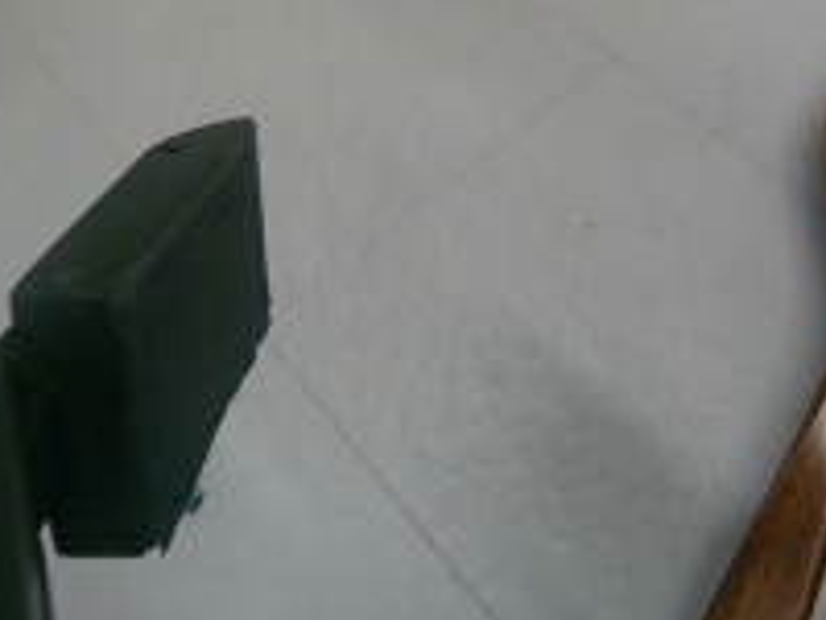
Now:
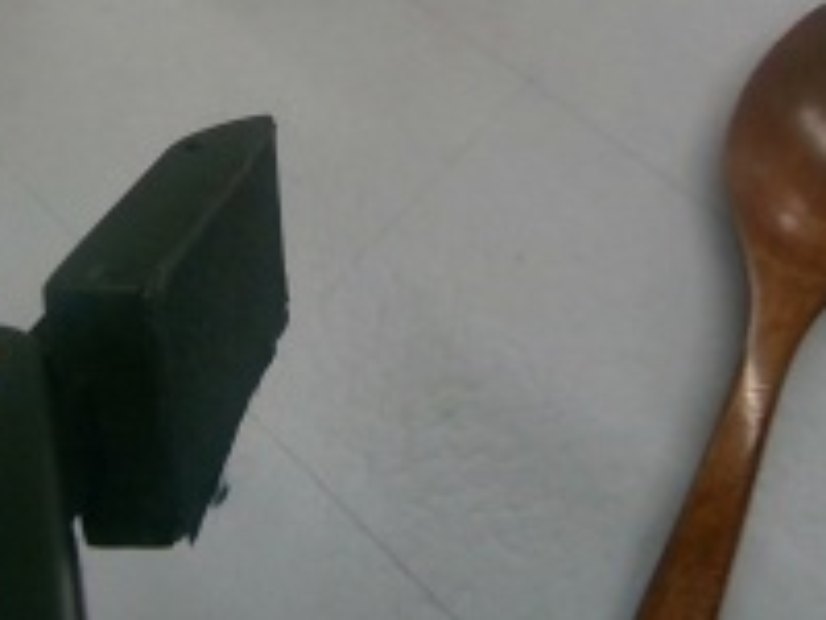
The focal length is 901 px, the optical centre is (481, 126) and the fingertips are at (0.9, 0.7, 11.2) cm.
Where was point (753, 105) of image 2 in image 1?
out of view
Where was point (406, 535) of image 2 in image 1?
[436, 503]
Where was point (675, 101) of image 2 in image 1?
[768, 91]
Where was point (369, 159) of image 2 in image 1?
[437, 114]
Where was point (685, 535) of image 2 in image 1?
[765, 534]
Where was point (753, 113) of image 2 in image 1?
out of view
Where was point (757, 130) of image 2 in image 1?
out of view
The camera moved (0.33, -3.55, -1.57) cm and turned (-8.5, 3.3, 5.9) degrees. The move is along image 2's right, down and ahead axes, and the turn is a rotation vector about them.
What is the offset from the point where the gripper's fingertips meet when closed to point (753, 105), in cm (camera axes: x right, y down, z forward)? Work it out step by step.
Same point in image 1: out of view, so can't triangulate
Depth: about 19.1 cm
Right of the camera = (x - centre x) * depth / focal length = (753 - 481) * 19.1 / 901 = 5.8 cm
Down from the camera = (y - centre y) * depth / focal length = (105 - 126) * 19.1 / 901 = -0.4 cm
Offset = (right, down, depth) - fingertips = (5.8, -0.4, 19.1) - (0.9, 0.7, 11.2) = (4.9, -1.1, 7.9) cm
If I closed now, would that point be between the fingertips? no
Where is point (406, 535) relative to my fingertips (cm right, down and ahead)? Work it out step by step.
Same point in image 1: (436, 503)
Lens distortion: small
With the camera's turn undone = (436, 503) rotated by (8.5, -3.3, -5.9) degrees = (418, 360)
Parallax in y = 360 - 535 = -175 px
Pixels from centre = 360 - 126 = 234 px
Depth = (focal length * move down - pixels from centre * move ahead) / parallax = (901 * (-3.55) - 234 * (-1.57)) / (-175) = (-3198.55 - (-367.38)) / (-175) = -2831.17 / (-175) = 16.2 cm
Right of the camera = (x - centre x) * depth / focal length = (406 - 481) * 16.2 / 901 = -1.3 cm
Down from the camera = (y - centre y) * depth / focal length = (535 - 126) * 16.2 / 901 = 7.4 cm
Offset = (right, down, depth) - fingertips = (-1.3, 7.4, 16.2) - (0.9, 0.7, 11.2) = (-2.2, 6.7, 5.0) cm
If I closed now, would that point be between the fingertips? no
